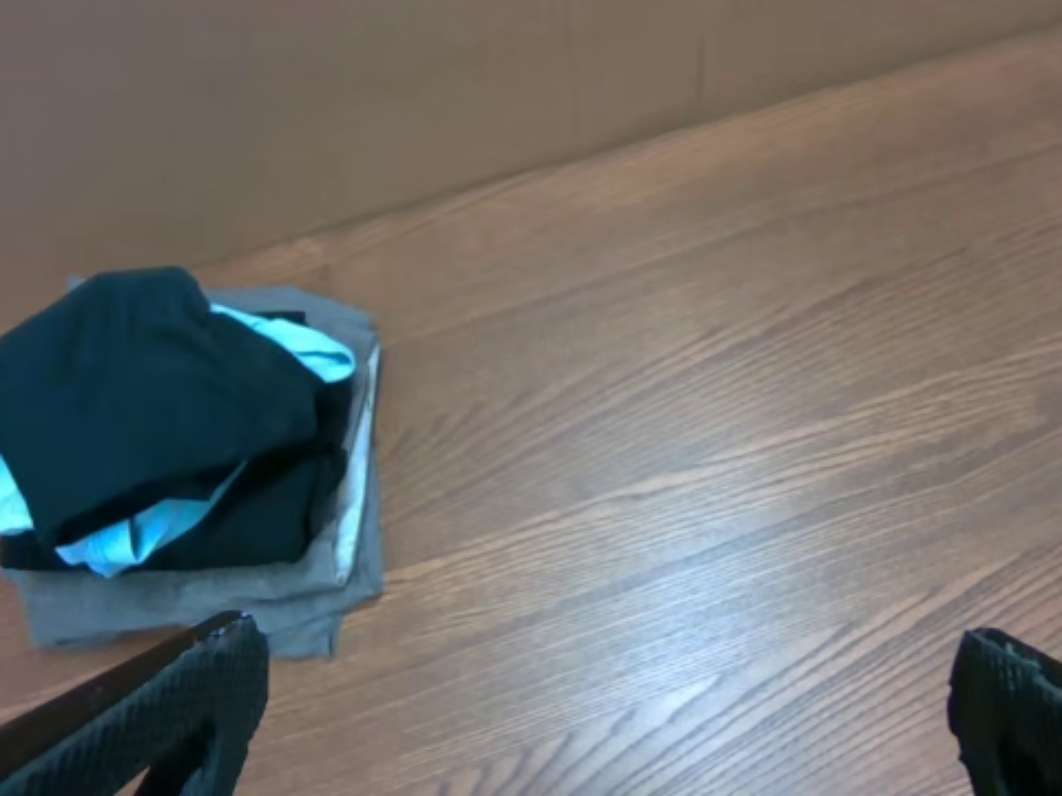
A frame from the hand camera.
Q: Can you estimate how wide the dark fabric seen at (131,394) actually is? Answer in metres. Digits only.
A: 0.165
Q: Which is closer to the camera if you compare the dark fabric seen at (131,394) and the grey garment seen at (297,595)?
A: dark fabric
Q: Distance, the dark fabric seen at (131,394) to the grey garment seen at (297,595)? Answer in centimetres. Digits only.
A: 18.6
